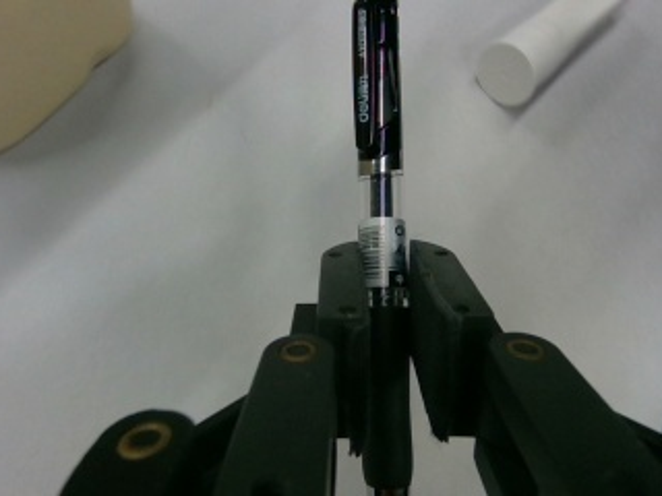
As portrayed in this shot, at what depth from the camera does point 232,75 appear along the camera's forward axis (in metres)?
0.172

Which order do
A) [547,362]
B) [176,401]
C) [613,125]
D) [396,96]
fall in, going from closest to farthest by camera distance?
1. [547,362]
2. [396,96]
3. [176,401]
4. [613,125]

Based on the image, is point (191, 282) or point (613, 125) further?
point (613, 125)

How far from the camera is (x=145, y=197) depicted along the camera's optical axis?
15.5 cm

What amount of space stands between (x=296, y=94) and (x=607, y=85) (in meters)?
0.145

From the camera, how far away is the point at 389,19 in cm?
9.7

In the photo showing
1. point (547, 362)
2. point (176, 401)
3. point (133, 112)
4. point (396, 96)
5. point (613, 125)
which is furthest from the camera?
point (613, 125)

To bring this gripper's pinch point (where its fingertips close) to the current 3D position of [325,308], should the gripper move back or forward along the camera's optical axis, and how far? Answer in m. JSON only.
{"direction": "back", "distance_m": 0.037}

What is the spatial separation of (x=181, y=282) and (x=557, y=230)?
0.145m

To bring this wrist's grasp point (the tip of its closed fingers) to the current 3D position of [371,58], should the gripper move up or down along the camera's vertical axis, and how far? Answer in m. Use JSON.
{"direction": "up", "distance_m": 0.047}

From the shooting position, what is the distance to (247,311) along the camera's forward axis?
15.1 centimetres

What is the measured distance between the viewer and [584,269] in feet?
0.576

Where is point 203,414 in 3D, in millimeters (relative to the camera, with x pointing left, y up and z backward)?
(40, -52, -141)

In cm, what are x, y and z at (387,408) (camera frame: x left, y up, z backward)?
(-1.1, -3.0, -8.3)

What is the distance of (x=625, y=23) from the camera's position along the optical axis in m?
0.214

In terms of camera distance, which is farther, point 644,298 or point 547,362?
point 644,298

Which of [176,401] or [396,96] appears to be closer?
[396,96]

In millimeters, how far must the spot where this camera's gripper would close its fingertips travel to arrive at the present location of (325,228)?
55

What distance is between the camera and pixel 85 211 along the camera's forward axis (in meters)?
0.151

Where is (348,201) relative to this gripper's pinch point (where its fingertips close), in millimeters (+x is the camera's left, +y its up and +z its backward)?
(8, 24, -55)

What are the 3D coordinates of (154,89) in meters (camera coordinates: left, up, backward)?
(0.065, 0.058, -0.166)

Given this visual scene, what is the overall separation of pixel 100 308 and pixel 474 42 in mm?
183

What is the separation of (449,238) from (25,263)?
0.144 metres

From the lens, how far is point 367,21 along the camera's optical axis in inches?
3.81

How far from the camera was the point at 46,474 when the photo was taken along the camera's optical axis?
130mm

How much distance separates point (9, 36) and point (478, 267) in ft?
0.526

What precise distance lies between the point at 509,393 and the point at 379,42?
0.246ft
